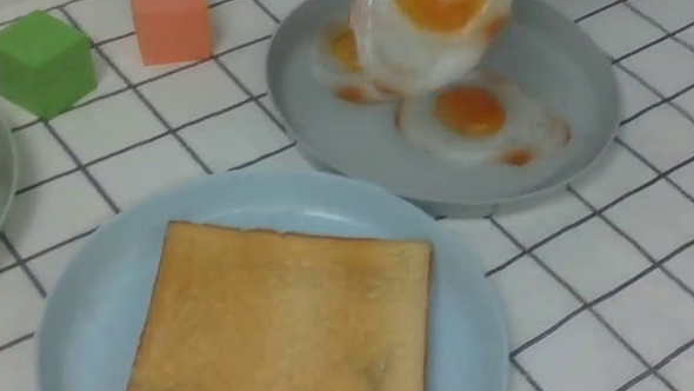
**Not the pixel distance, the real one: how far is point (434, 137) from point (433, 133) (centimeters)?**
0.2 centimeters

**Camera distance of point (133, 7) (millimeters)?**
581 millimeters

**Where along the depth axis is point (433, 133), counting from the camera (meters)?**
0.558 meters

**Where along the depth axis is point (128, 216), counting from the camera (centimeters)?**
48.7 centimeters

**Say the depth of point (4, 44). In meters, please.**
0.534 meters

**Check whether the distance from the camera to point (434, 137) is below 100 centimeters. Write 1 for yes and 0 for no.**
1

